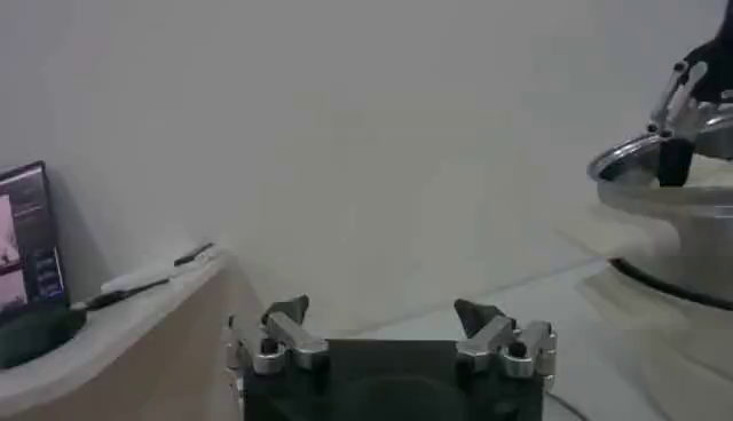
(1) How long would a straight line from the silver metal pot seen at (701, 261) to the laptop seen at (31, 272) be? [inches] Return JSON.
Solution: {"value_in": 32.3}
